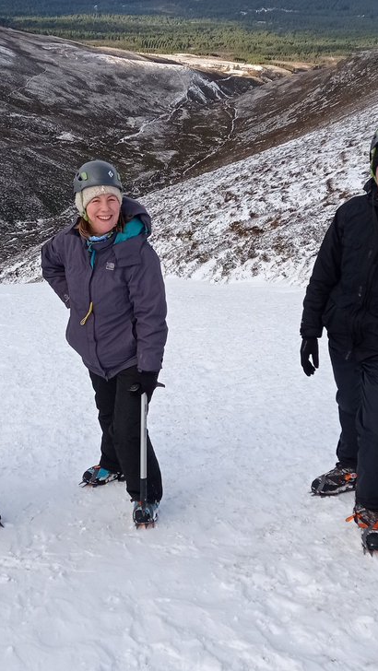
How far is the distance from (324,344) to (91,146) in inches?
2558

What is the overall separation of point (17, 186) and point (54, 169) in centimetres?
760

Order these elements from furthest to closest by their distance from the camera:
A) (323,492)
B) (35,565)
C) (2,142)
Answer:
(2,142)
(323,492)
(35,565)

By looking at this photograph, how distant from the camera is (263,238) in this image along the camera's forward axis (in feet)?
84.8

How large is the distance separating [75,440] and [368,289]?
533 centimetres

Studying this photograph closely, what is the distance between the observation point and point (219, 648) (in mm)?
5117

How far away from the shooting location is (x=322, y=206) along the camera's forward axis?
26377 millimetres

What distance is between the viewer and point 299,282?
22.7 metres

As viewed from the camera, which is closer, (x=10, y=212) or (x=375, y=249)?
(x=375, y=249)

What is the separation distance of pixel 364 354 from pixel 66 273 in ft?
10.1

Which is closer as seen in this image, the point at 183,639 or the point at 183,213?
the point at 183,639

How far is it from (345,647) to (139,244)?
3.85 m

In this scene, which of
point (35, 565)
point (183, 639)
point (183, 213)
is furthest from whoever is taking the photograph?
point (183, 213)

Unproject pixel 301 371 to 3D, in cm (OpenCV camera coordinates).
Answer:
(220, 69, 1229)

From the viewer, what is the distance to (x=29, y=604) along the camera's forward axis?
5.52 metres

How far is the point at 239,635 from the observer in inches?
207

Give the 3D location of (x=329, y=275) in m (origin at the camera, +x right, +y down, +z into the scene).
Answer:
(1.42, -0.62, 6.22)

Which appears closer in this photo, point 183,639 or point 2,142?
point 183,639

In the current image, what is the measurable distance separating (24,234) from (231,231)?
24.3 meters

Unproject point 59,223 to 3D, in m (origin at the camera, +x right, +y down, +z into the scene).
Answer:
(-10.39, -9.04, 48.66)

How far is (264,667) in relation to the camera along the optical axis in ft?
16.3

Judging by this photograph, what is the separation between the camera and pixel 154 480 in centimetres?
702

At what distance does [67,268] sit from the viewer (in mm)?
6209
